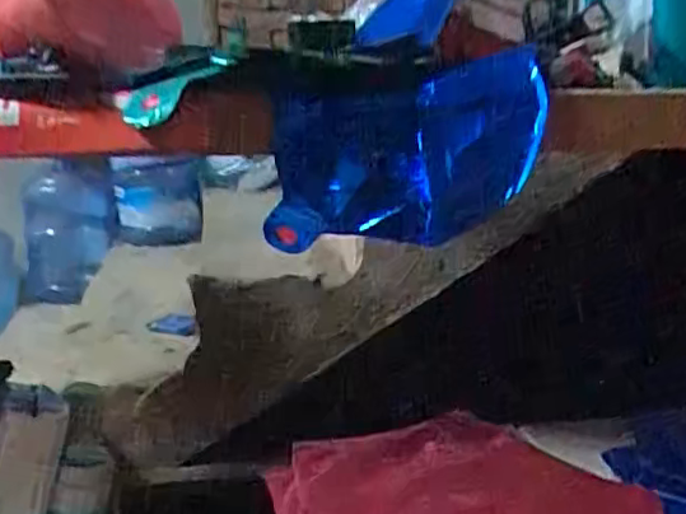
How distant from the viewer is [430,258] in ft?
3.774

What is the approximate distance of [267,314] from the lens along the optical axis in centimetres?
120.9

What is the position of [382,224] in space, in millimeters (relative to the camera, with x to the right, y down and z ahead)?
(29, -24, 536)

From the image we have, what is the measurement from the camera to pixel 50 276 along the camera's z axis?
2.219 meters

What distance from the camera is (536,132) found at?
0.531 m

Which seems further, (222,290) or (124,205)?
(124,205)

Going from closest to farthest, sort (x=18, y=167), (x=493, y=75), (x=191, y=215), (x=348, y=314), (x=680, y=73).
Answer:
(x=493, y=75)
(x=680, y=73)
(x=348, y=314)
(x=18, y=167)
(x=191, y=215)

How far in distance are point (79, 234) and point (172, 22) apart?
5.684 feet

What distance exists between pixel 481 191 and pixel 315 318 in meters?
0.667

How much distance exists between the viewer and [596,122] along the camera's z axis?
603 millimetres

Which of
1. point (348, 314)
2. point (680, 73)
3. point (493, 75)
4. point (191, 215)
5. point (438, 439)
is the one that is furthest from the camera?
point (191, 215)

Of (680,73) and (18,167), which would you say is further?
(18,167)

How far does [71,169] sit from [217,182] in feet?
1.479

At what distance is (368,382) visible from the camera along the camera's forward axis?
1.232 meters

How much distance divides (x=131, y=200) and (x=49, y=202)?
0.906 ft

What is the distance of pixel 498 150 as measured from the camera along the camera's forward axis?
54.6 centimetres

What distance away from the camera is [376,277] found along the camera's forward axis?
3.812ft

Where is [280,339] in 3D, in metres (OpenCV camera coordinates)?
(-0.107, 0.141, 1.239)

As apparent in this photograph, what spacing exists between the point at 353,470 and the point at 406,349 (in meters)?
0.659

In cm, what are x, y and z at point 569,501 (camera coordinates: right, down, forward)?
(15.8, 17.1, 50.3)

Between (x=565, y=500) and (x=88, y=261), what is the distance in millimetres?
1966

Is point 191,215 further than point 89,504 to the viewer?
Yes

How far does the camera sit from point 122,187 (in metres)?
2.107
